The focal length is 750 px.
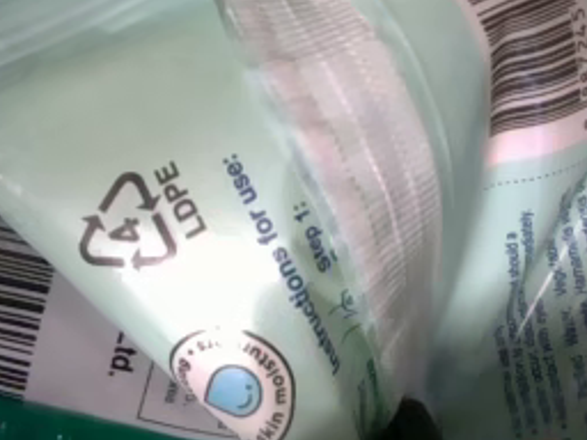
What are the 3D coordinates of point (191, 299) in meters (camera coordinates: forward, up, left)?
(0.082, -0.008, 0.011)

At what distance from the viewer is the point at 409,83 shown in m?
0.082

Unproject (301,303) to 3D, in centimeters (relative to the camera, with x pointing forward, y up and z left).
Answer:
(8.1, -0.9, -0.1)

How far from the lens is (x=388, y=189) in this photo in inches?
3.21

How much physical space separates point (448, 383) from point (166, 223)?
39mm

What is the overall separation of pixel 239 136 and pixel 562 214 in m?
0.042

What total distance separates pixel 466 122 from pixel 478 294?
0.071ft

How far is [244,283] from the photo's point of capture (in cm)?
8.1

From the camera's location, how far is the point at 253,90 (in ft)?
0.261

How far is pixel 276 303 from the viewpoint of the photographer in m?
0.081

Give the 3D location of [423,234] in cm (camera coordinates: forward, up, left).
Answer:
(8.3, -0.2, -1.5)

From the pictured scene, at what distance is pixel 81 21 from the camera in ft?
0.277

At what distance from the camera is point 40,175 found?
0.083 metres

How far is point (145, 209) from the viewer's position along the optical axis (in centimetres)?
8.2

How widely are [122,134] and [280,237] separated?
20 millimetres

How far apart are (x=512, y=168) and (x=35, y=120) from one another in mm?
55

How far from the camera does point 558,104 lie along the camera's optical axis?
8.8 cm
